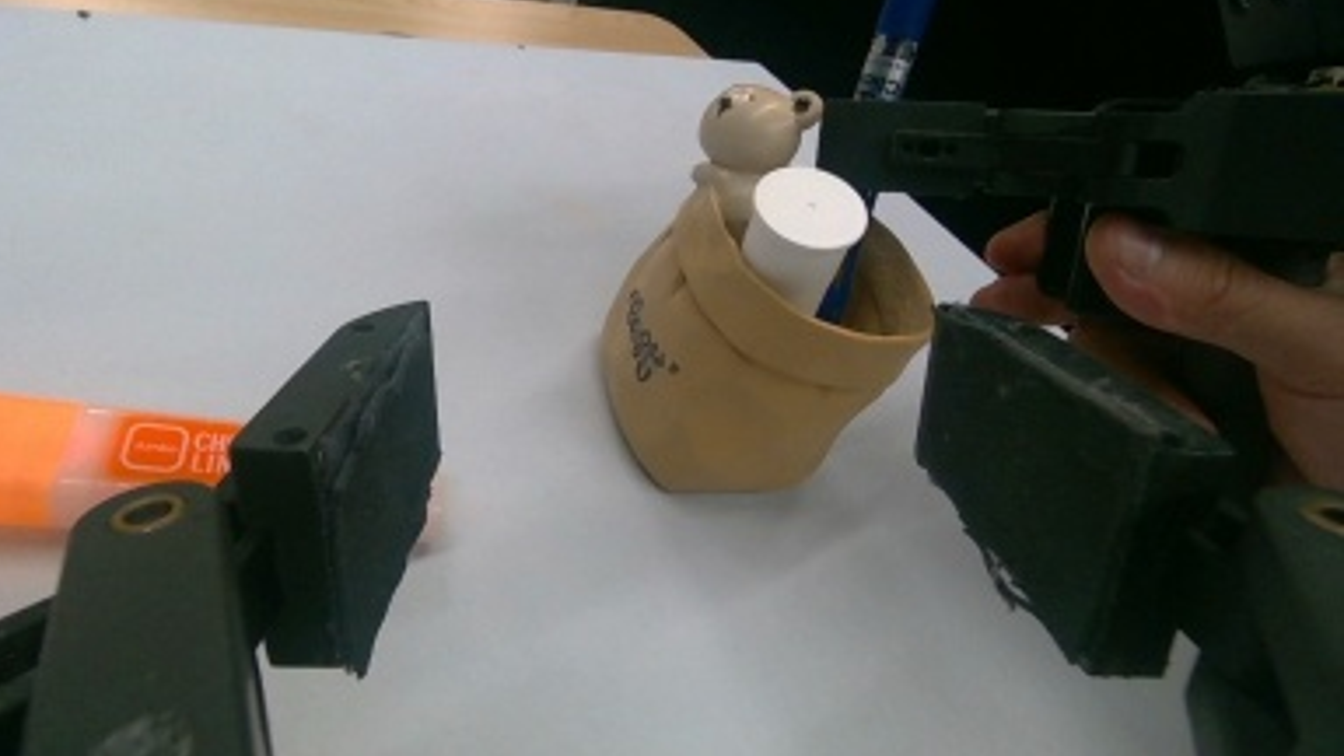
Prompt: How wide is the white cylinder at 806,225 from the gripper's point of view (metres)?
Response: 0.025 metres.

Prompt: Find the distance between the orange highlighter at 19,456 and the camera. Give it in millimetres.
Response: 151 millimetres.

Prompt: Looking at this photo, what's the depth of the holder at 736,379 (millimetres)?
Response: 196 millimetres.

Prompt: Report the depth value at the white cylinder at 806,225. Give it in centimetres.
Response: 17.4 centimetres.

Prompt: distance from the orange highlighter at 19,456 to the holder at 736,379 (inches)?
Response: 6.2 inches.

